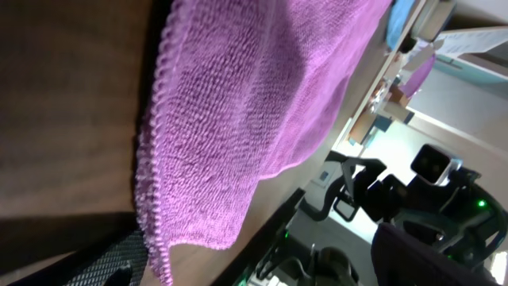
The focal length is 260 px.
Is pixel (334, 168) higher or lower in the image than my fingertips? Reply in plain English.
Pixel (334, 168) is higher in the image.

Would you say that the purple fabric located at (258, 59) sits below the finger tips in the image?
No.

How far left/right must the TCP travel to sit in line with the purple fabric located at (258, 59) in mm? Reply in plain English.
It's 2 millimeters to the right.

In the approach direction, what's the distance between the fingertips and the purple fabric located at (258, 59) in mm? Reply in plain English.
24 millimeters forward.

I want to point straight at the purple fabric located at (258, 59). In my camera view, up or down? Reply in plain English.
Camera frame says up.

